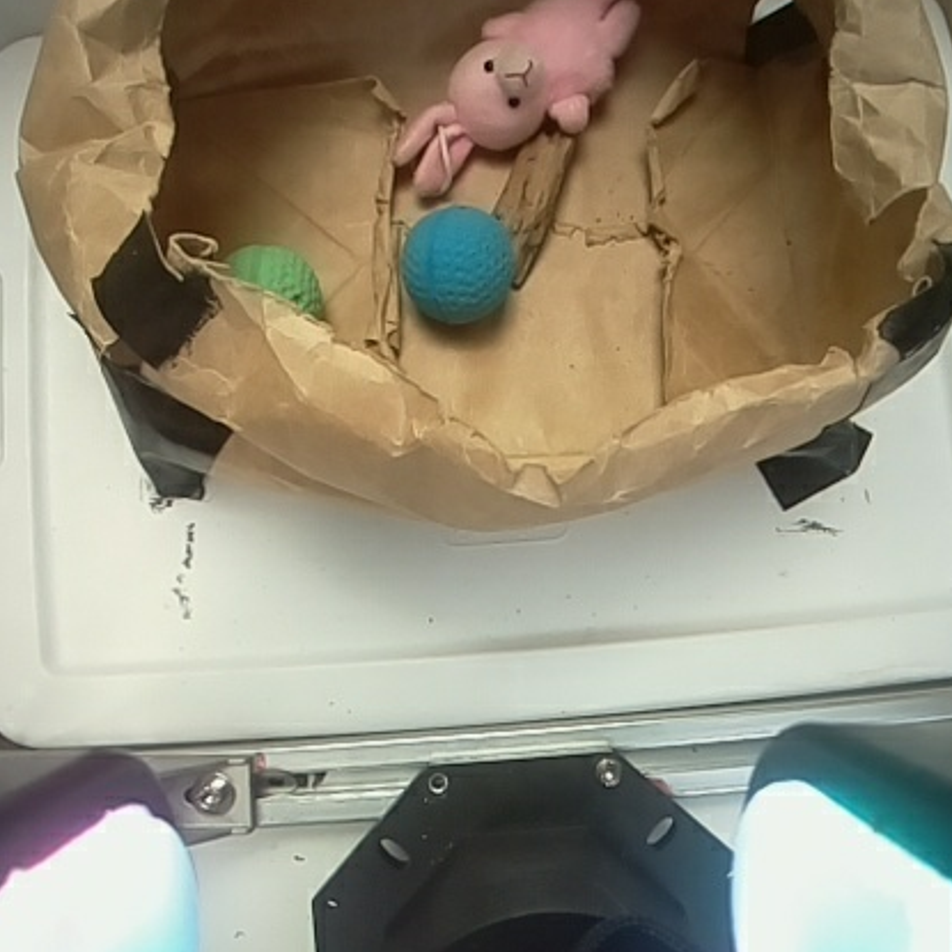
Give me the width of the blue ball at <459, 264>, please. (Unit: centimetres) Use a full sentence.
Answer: A grasp on the blue ball at <459, 264> requires a jaw opening of about 3.9cm.
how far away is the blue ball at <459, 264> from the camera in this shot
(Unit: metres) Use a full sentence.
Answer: Looking through the camera, the blue ball at <459, 264> is about 0.250m away.
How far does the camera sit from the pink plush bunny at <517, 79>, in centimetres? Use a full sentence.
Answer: The distance from the camera to the pink plush bunny at <517, 79> is 25.2cm.
